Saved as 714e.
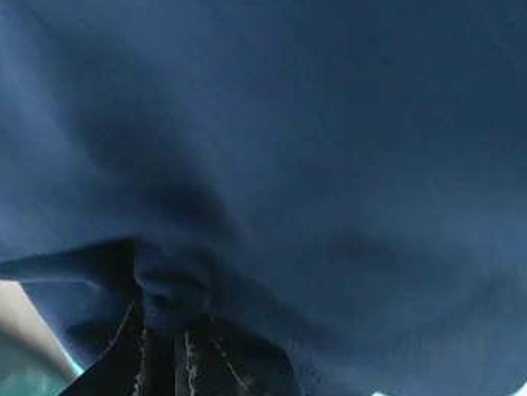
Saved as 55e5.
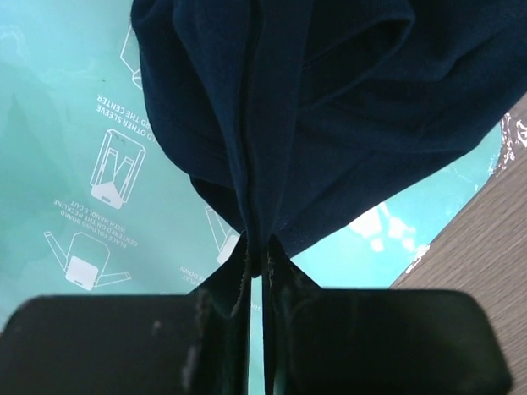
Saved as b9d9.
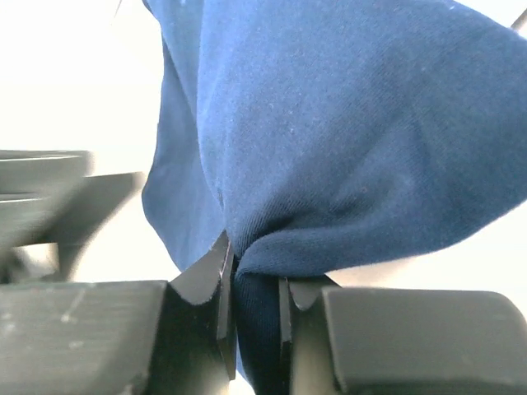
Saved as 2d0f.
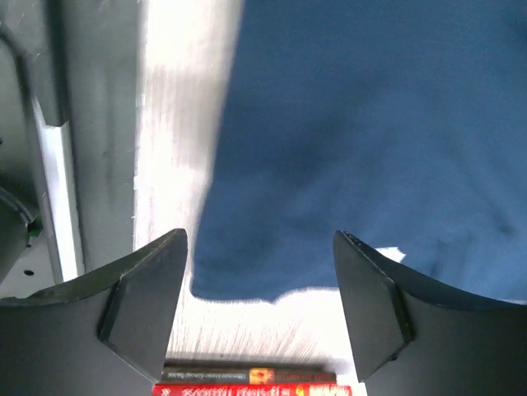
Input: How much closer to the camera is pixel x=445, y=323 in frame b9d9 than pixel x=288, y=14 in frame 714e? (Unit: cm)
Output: 8.4 cm
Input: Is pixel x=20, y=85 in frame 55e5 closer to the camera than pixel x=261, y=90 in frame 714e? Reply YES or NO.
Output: NO
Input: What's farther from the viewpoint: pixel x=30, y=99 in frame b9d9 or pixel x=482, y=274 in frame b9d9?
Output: pixel x=30, y=99 in frame b9d9
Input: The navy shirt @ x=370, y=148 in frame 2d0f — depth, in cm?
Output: 19.1 cm
